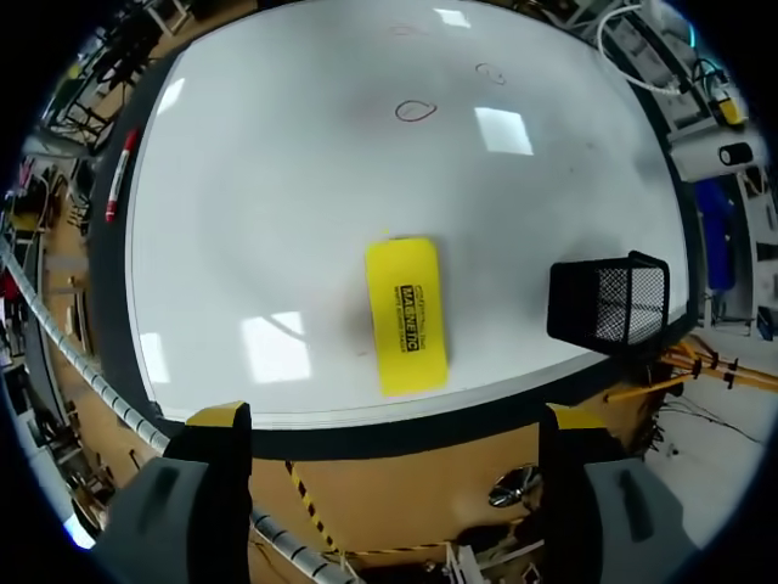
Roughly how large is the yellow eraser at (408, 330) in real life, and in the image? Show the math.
Real span ≈ 10.9 cm
Edges: (398, 240), (416, 392)
Span in pixels = sqrt((416 - 398)^2 + (392 - 240)^2) = 153 px
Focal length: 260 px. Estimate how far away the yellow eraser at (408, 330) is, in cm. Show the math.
Depth = focal length * real span / span in pixels = 260 * 10.9 / 153 = 18.5 cm
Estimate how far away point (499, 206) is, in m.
0.203
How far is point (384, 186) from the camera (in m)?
0.195
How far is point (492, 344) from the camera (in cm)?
20.9
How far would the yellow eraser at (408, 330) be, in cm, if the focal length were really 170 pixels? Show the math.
Depth = focal length * real span / span in pixels = 170 * 10.9 / 153 = 12.1 cm
